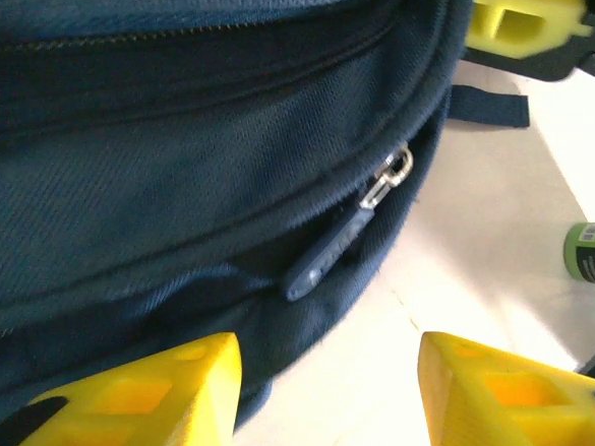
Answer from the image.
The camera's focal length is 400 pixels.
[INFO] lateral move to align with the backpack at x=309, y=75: 0.5 centimetres to the left
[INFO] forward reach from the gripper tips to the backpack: 2.6 centimetres
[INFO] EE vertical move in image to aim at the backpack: Up
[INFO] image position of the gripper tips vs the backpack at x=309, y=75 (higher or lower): Lower
